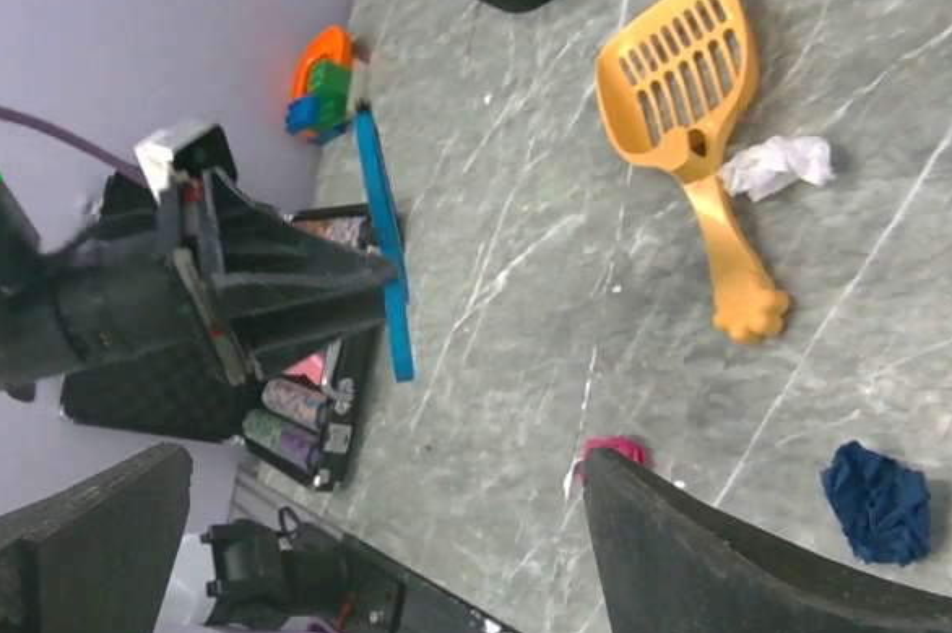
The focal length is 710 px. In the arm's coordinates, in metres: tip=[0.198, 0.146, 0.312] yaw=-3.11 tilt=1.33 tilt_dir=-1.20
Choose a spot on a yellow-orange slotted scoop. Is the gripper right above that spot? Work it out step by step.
Yellow-orange slotted scoop: pixel (678, 62)
Where the gripper would land: (932, 518)
Error right in the picture: about -0.091 m
Error up in the picture: about 0.307 m
Picture right, in the arm's axes = (cos(yaw), sin(yaw)) = (cos(-3.11), sin(-3.11)) = (-1.000, -0.032)
Picture up, in the arm's axes = (-sin(yaw), cos(yaw)) = (0.032, -1.000)
Move = error right * picture right + error up * picture up = -0.091 * (-1.000, -0.032) + 0.307 * (0.032, -1.000) = (0.101, -0.304) m
Target = tip + move = (0.198, 0.146) + (0.101, -0.304) = (0.299, -0.158) m
Length of the move = sqrt(0.101^2 + (-0.304)^2) = 0.320 m
Lined up (within 0.02 m)? 0.320 >= 0.02, so no
